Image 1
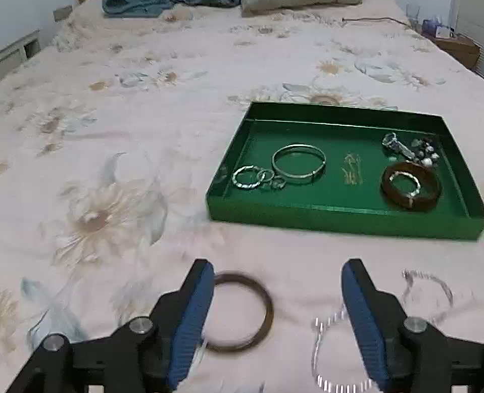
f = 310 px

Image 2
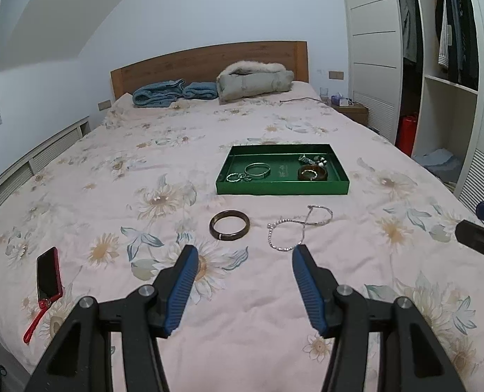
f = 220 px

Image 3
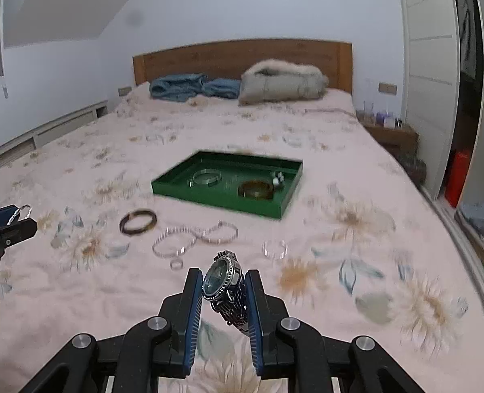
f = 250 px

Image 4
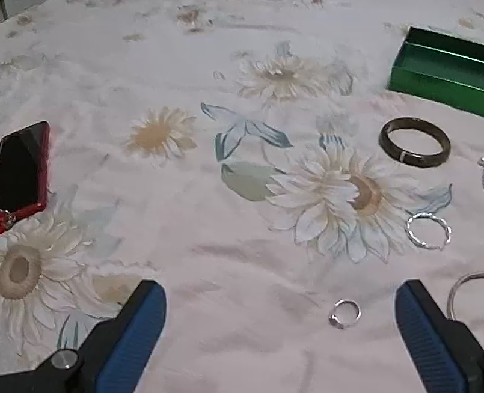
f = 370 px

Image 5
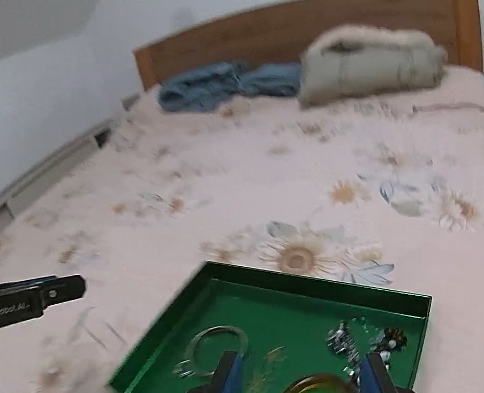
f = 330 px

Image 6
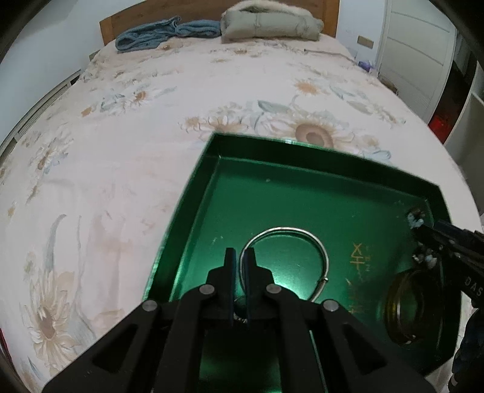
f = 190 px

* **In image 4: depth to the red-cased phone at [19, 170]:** 35.9 cm
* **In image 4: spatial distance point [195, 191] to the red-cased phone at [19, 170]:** 21.9 cm
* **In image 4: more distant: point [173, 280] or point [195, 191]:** point [195, 191]
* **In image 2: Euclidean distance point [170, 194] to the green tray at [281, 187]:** 26.2 cm
